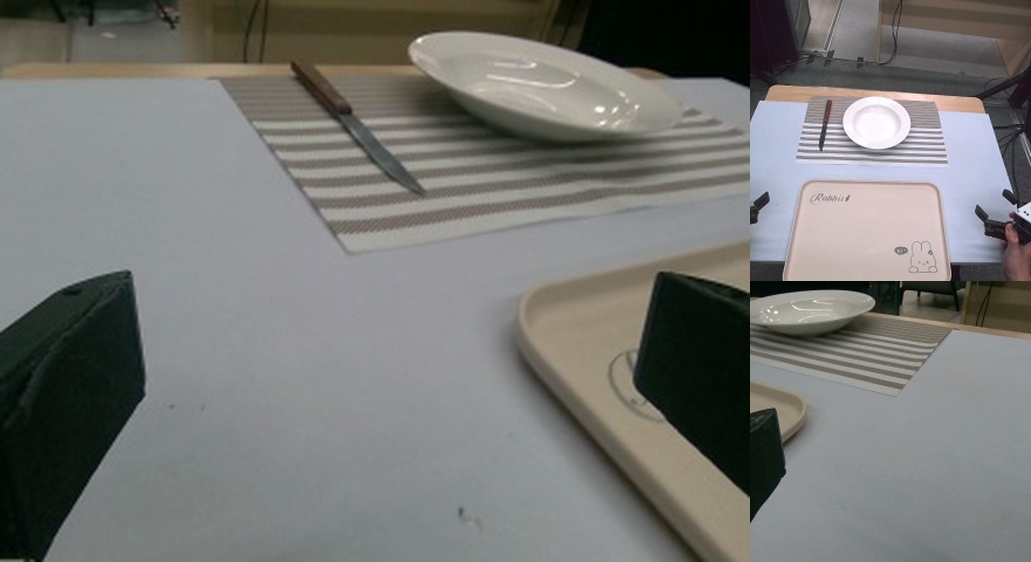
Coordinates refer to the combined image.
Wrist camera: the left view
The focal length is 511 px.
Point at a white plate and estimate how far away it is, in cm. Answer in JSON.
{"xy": [542, 80], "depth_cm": 45.8}
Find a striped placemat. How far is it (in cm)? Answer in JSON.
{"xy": [563, 176], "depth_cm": 34.0}
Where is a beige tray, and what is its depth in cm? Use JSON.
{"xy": [598, 352], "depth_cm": 20.5}
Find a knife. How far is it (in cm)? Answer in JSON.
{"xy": [357, 127], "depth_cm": 35.0}
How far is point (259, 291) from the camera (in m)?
0.211
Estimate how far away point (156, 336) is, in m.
0.186
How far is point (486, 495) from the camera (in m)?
0.155
